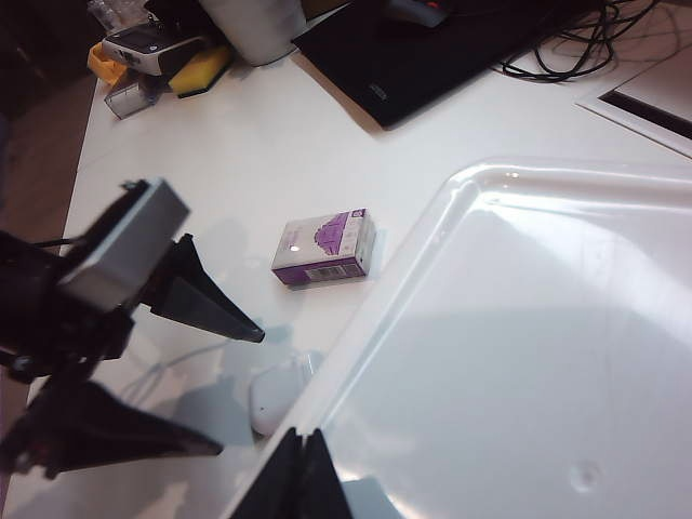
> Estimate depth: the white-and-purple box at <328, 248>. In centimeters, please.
Looking through the camera, the white-and-purple box at <328, 248> is about 38.0 cm away.
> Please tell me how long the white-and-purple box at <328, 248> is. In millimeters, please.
The maximum extent of the white-and-purple box at <328, 248> is roughly 80 mm.
